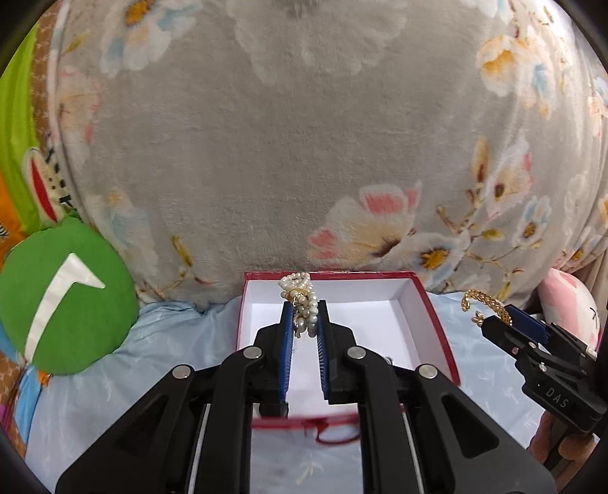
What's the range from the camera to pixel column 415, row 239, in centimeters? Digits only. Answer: 39.3
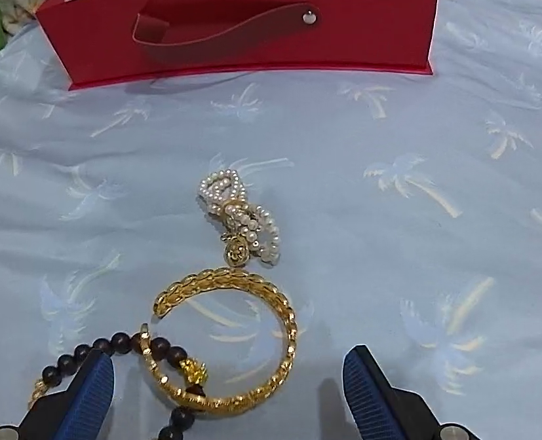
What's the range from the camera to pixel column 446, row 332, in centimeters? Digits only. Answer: 14.2
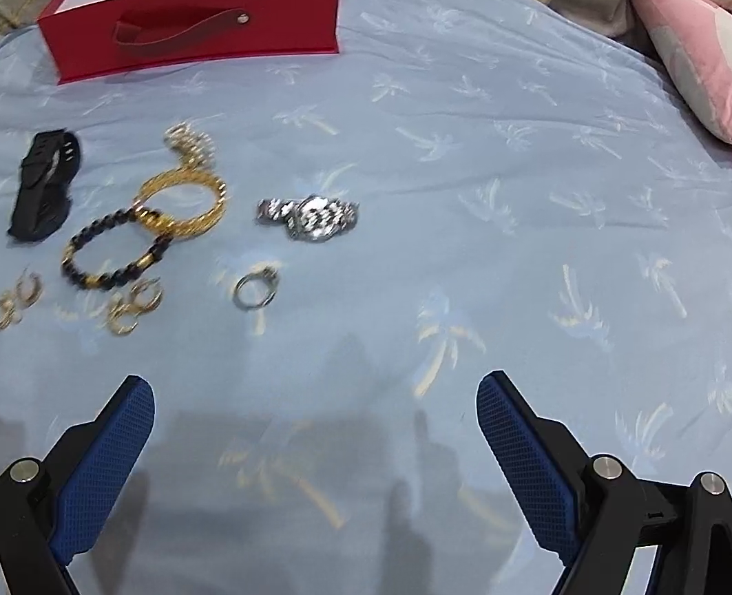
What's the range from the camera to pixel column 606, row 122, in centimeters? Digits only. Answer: 37.5
